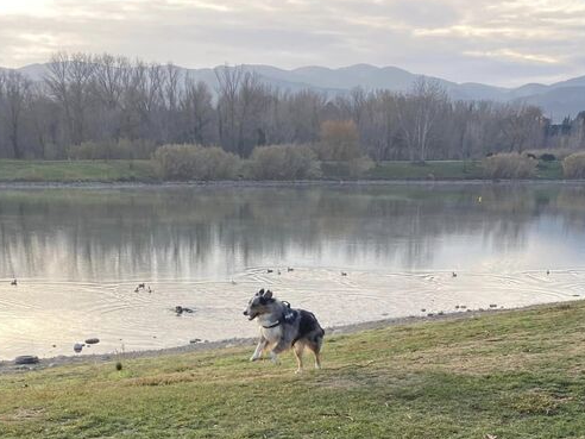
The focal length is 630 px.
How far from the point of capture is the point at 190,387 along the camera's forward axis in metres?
9.70

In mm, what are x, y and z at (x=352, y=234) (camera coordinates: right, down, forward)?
(3902, 1016, 41141)

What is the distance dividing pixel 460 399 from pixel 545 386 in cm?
133

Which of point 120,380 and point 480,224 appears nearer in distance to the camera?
point 120,380

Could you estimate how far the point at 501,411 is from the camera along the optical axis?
314 inches

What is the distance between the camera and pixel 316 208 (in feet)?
189

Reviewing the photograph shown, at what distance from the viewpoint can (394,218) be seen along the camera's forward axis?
50826 millimetres

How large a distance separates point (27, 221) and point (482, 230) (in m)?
32.4

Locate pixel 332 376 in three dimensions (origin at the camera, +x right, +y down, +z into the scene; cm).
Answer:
(61, 242, 967)

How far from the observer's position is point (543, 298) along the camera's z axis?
25.6 m

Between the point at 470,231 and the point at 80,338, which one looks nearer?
the point at 80,338

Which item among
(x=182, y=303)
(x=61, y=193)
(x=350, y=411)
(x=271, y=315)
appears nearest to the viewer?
(x=350, y=411)

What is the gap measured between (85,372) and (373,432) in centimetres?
846

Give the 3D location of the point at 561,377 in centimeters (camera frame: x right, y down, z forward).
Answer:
(384, 226, 908)

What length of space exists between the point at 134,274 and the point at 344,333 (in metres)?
13.1

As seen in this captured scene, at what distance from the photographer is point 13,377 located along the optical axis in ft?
45.1

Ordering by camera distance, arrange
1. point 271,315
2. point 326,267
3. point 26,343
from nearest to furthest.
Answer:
point 271,315 → point 26,343 → point 326,267

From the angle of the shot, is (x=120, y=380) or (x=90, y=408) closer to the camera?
(x=90, y=408)

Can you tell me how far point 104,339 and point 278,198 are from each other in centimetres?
5007

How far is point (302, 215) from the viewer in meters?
51.4

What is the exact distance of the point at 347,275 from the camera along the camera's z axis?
29.1 m

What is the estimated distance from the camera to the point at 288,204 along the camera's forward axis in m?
61.6

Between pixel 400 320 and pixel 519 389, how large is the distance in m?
12.3
